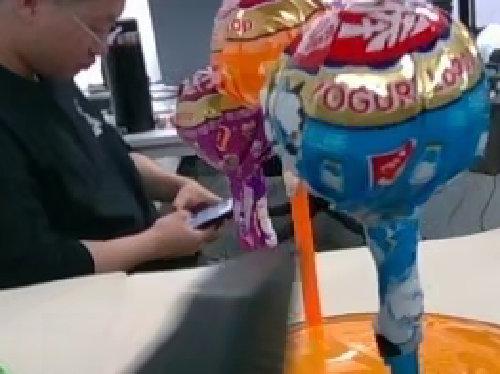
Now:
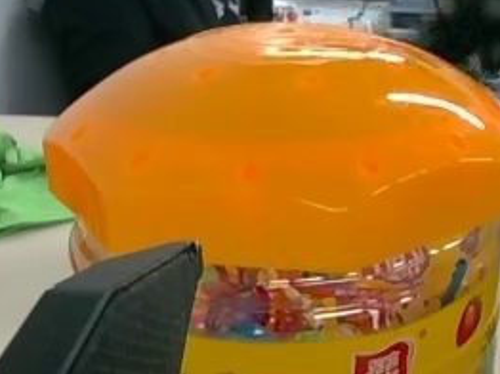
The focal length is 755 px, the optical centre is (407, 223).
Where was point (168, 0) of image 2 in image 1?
[42, 132]
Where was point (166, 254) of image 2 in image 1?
on the gripper
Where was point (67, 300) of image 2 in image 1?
on the gripper
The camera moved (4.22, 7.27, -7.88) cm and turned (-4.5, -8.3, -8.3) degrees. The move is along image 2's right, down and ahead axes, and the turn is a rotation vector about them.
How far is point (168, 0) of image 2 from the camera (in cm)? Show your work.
Match in image 1: (42, 132)
Lens distortion: small
With the camera's turn undone = (42, 132) rotated by (4.5, 8.3, 8.3) degrees = (184, 36)
Disparity in y = 36 - 0 = 36 px
Pixels from centre = 36 - 223 = -187 px
Depth = (focal length * move down - pixels from centre * move ahead) / disparity = (755 * 7.27 - (-187) * (-7.88)) / 36 = (5488.85 - 1473.56) / 36 = 4015.29 / 36 = 111.5 cm
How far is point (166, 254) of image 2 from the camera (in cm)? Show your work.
Match in image 1: it moves with the camera, so can't triangulate
Estimated depth: about 9.4 cm
